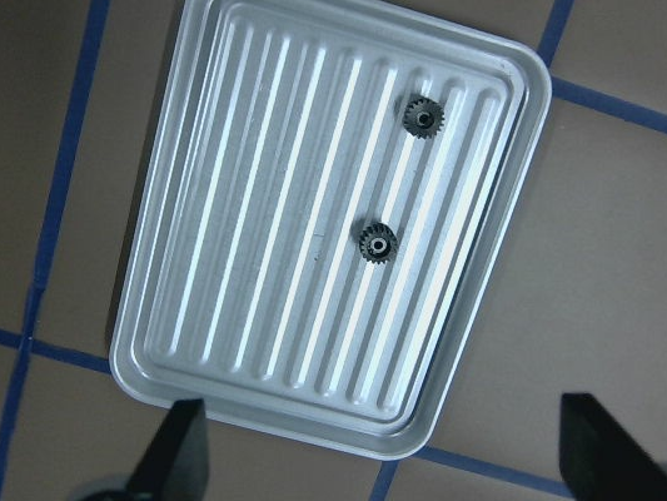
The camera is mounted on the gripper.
Question: From the camera's perspective, does the hand sit right or left of the small black gear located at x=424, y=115?
(1) right
(2) left
Answer: 2

Question: In the image, should the small black gear move up or down to reach the tray located at x=257, y=307?
(1) up
(2) down
Answer: 2

Question: With the small black gear as the reference, is the tray located at x=257, y=307 to its left or right in the image?
(1) left
(2) right
Answer: 1

Question: Would moving the gripper ahead by 100 mm carry its fingertips past the tray located at x=257, y=307?
(1) Yes
(2) No
Answer: 2

